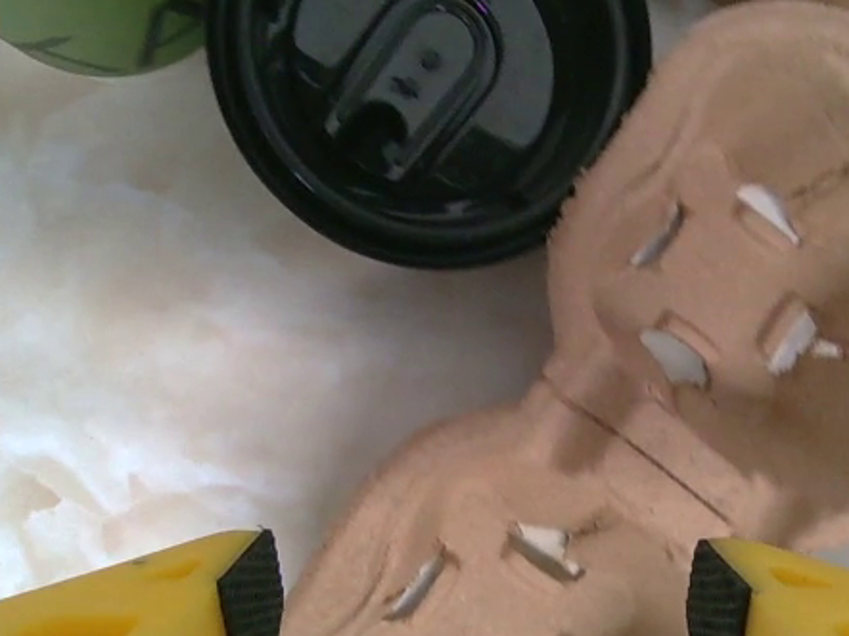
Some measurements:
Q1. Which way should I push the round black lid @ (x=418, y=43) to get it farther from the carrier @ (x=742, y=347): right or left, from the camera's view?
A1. Left.

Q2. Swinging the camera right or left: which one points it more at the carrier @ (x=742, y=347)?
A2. Right.

